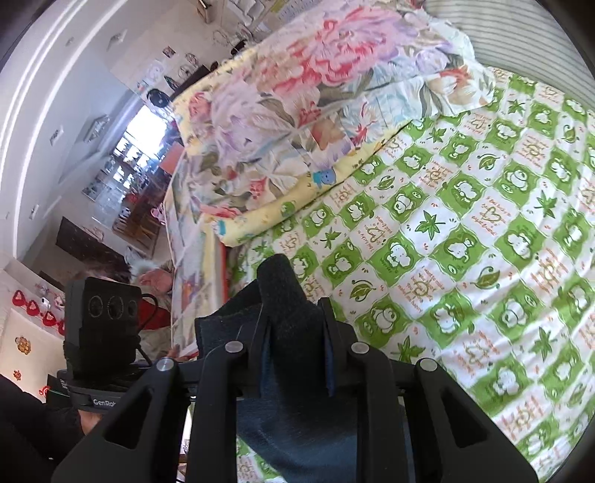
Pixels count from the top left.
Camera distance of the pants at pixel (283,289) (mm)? 115 millimetres
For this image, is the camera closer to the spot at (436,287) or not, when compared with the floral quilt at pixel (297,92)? Yes
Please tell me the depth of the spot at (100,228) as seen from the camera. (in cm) 329.6 centimetres
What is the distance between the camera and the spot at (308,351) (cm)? 9.9 centimetres
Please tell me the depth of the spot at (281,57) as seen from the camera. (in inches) 8.6 inches
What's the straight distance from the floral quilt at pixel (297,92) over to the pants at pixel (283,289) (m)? 0.224 metres
